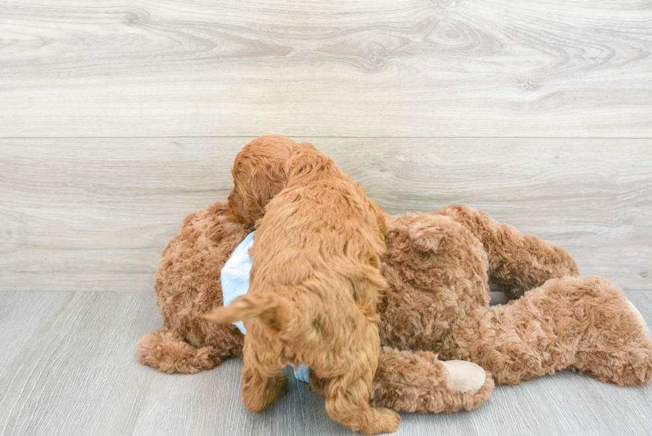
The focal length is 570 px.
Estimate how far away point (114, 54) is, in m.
0.725
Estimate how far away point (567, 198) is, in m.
0.765
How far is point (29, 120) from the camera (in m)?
0.755
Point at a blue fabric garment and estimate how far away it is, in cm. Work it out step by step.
Pixel: (241, 286)
Edges: (230, 257), (305, 382)
Size in the image = √((305 - 230)² + (382 - 257)²) = 146 px
Real size ≈ 15.5 cm
Depth = focal length × real size / size in the image = 570 × 15.5 / 146 = 60.5 cm
